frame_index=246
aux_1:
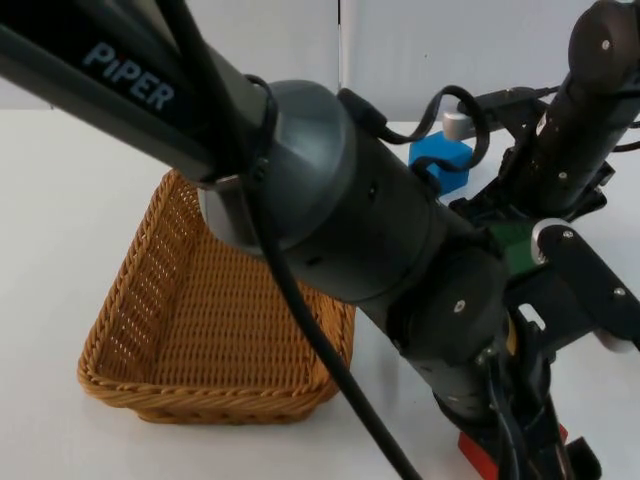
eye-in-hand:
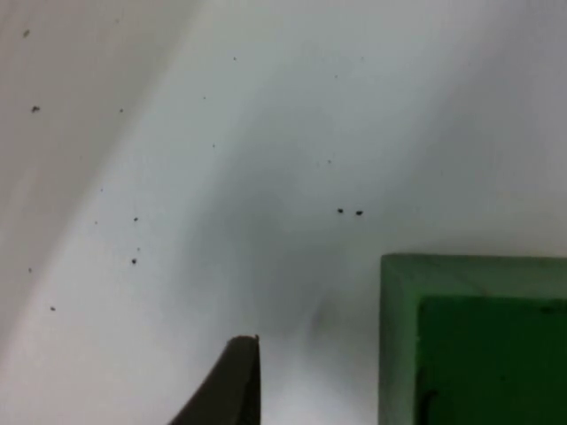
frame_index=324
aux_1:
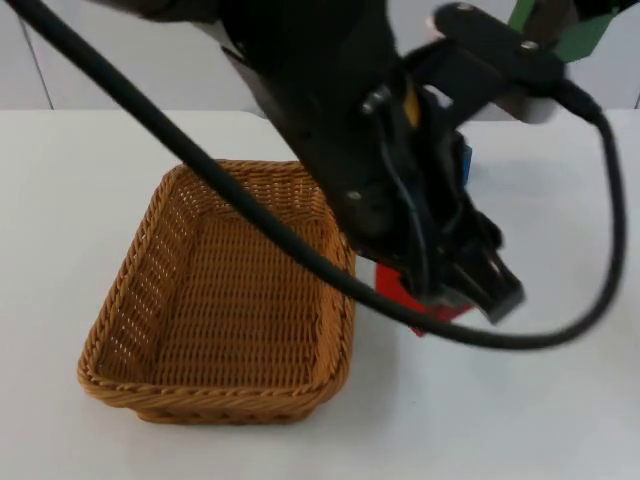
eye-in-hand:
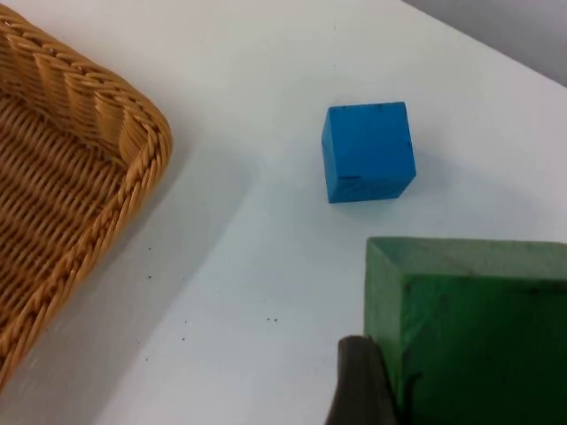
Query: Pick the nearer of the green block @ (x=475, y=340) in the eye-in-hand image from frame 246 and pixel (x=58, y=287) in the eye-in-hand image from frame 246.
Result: The green block @ (x=475, y=340) in the eye-in-hand image from frame 246.
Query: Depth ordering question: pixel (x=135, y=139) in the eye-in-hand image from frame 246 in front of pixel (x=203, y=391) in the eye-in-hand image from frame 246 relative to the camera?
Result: No.
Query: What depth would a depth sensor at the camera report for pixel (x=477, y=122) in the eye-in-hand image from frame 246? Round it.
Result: 0.14 metres.
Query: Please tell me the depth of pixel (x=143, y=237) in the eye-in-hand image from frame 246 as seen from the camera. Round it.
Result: 0.14 metres.
